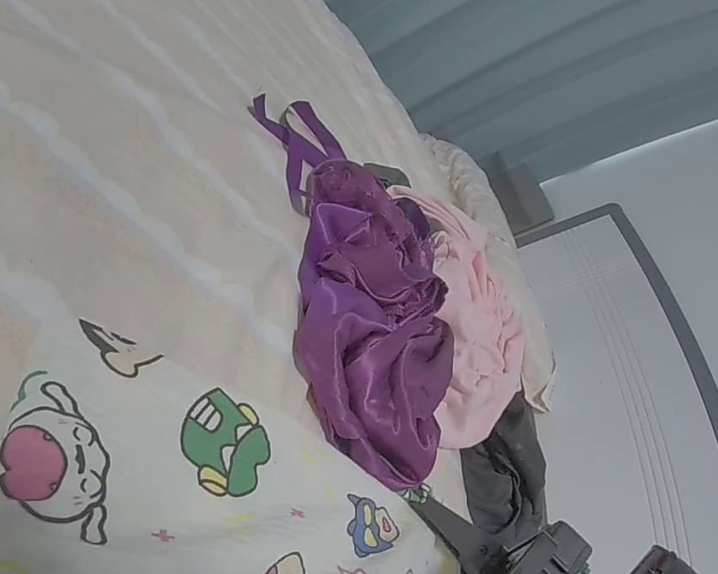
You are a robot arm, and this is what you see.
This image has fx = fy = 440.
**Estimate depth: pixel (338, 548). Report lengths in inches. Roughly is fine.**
~7 inches

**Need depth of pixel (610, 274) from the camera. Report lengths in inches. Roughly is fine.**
~50 inches

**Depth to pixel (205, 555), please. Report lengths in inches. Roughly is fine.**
~5 inches

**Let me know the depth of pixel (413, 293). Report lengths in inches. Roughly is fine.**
~14 inches

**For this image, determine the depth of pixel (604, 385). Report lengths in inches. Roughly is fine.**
~41 inches

